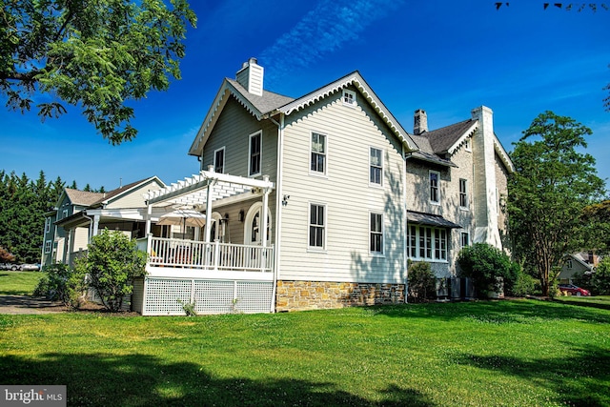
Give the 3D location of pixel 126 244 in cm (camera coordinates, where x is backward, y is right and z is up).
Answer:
(-1258, -487, -112)

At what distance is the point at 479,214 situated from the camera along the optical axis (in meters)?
24.7

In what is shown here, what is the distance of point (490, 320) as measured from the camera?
13.3 metres

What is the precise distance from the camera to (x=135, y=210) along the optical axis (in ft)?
60.3

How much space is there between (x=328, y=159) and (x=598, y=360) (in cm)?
1067

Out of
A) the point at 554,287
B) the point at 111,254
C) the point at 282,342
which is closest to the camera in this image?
the point at 282,342

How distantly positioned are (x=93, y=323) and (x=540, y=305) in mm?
17467

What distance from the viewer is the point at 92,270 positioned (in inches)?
484

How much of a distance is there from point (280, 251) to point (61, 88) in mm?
7853

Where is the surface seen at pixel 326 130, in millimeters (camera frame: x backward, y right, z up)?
(-17156, 797, 2728)

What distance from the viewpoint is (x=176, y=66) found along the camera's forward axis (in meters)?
15.3

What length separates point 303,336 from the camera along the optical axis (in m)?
9.52

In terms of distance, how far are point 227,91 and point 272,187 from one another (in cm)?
549

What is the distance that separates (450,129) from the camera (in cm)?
2661

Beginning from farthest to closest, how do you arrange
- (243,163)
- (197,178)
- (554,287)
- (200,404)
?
(554,287), (243,163), (197,178), (200,404)

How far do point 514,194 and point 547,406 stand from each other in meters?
22.2

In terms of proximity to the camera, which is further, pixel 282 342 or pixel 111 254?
pixel 111 254

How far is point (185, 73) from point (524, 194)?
18770 mm

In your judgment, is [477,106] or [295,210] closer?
[295,210]

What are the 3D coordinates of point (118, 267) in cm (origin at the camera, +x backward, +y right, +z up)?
(-1218, -492, -169)

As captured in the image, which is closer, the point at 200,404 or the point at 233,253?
the point at 200,404

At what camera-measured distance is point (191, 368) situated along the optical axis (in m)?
6.46

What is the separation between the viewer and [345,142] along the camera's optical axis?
17.7 meters
